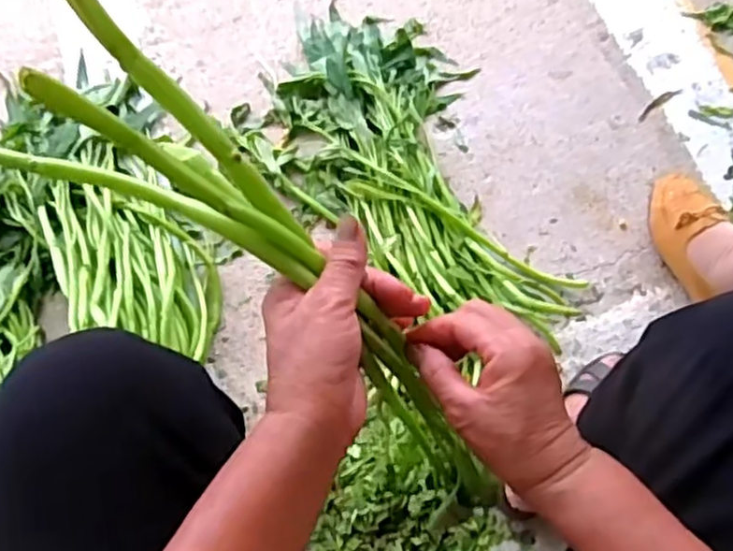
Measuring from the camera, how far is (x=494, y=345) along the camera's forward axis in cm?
37.9

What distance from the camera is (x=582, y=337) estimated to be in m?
0.843

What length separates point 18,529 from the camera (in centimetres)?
33.6

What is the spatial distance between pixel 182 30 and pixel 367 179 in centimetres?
37.8

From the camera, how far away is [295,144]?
92.8 cm

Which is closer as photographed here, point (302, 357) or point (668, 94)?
point (302, 357)

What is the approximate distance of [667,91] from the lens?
94.8cm

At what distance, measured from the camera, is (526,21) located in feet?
3.295

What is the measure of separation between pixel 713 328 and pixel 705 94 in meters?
0.631

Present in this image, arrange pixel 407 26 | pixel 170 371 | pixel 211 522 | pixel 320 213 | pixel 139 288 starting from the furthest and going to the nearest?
1. pixel 407 26
2. pixel 320 213
3. pixel 139 288
4. pixel 170 371
5. pixel 211 522

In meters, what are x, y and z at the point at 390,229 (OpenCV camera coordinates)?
(0.030, -0.057, 0.869)

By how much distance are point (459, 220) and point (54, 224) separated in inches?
19.04

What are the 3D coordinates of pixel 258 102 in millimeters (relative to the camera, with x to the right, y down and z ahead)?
(-148, -238, 971)

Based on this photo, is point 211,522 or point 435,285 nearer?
point 211,522

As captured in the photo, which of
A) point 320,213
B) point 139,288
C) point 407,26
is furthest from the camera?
point 407,26

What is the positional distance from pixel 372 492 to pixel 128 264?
372 mm

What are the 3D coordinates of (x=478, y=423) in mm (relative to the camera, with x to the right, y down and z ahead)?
(61, 80, 374)

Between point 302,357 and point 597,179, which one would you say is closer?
point 302,357

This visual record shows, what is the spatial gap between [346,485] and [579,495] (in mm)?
439

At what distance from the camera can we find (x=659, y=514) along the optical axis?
0.362 meters

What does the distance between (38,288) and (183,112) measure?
62.2 centimetres

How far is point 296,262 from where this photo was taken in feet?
1.202

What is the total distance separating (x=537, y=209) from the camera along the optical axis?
0.907 meters
